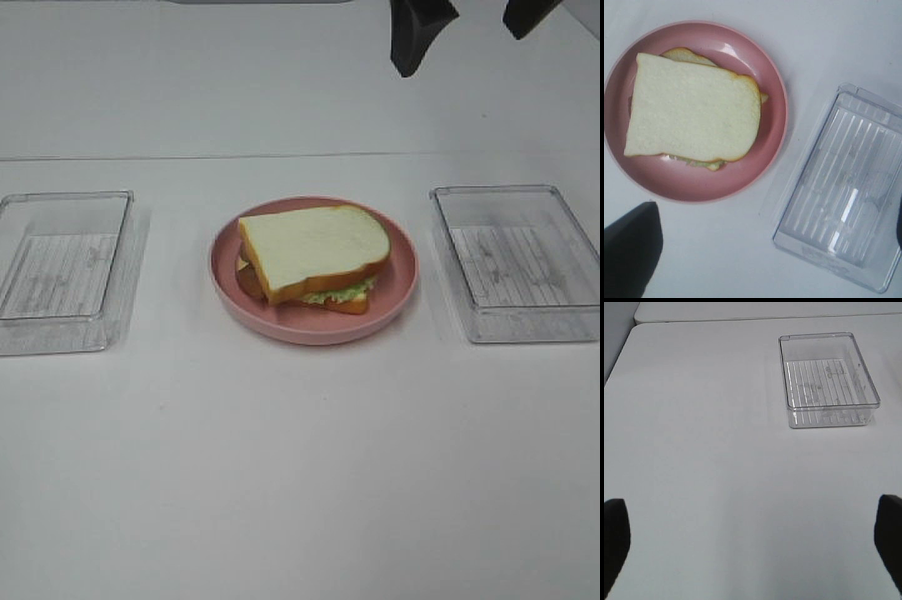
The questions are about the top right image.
Does a 6 cm opening suffice to grasp the sandwich at (693, 111) across its width? Answer yes or no.
No
